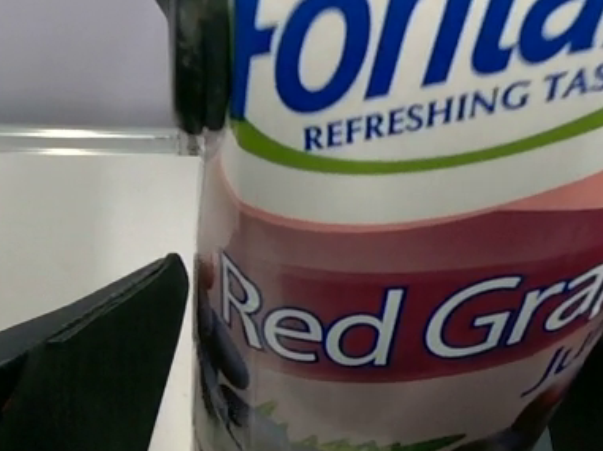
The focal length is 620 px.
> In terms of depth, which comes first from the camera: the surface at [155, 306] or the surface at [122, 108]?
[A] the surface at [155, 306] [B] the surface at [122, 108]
A
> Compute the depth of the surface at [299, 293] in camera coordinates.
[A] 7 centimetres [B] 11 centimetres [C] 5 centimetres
A
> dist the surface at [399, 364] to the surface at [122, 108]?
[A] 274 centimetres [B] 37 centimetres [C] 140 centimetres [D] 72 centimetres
D
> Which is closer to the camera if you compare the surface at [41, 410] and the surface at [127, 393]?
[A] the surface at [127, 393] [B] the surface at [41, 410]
B
